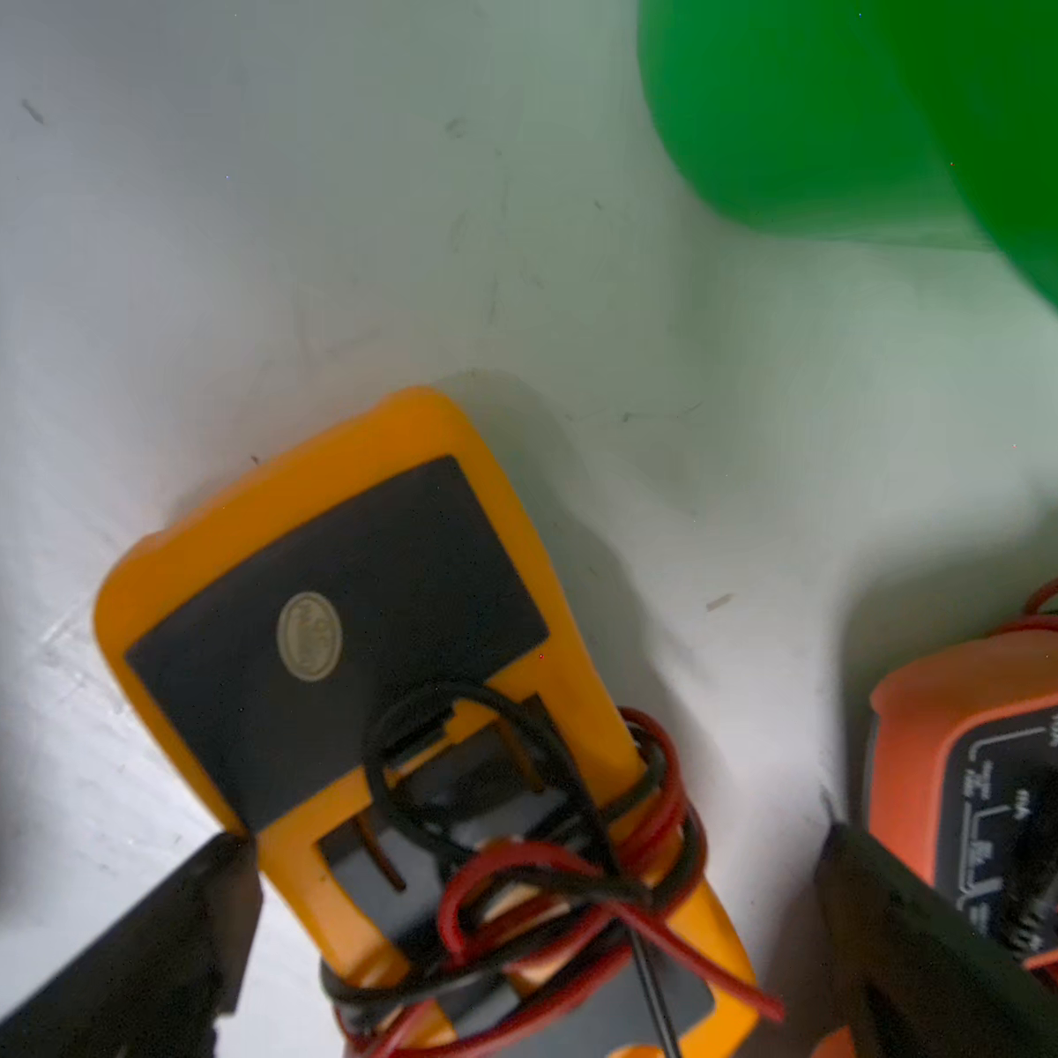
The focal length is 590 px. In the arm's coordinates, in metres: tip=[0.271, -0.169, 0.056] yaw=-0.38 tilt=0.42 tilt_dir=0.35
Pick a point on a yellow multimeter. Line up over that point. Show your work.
Yellow multimeter: at (345, 623)
Where the gripper would land: (541, 852)
Offset right in the picture ≈ -0.027 m
Offset up in the picture ≈ 0.035 m
Picture right, in the arm's axes = (cos(yaw), sin(yaw)) = (cos(-0.38), sin(-0.38)) = (0.929, -0.371)
Picture up, in the arm's axes = (-sin(yaw), cos(yaw)) = (0.371, 0.929)
Move = offset right × picture right + offset up × picture up = -0.027 × (0.929, -0.371) + 0.035 × (0.371, 0.929) = (-0.012, 0.043) m
New position = tip + move = (0.271, -0.169) + (-0.012, 0.043) = (0.259, -0.126) m
Length of the move = √((-0.012)² + 0.043²) = 0.045 m
Lined up before the move (within 0.02 m)? 0.045 ≥ 0.02, so no
